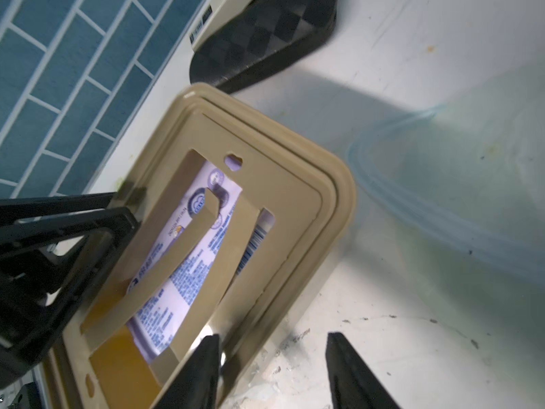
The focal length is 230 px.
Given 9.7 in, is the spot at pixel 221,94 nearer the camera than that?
yes

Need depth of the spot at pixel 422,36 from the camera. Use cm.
approximately 19.6 cm

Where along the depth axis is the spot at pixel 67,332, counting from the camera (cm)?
approximately 14.3 cm

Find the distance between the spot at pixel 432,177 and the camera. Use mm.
approximately 167 mm

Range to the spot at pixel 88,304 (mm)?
approximately 139 mm

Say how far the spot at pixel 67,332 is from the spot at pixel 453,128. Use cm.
approximately 29.4 cm

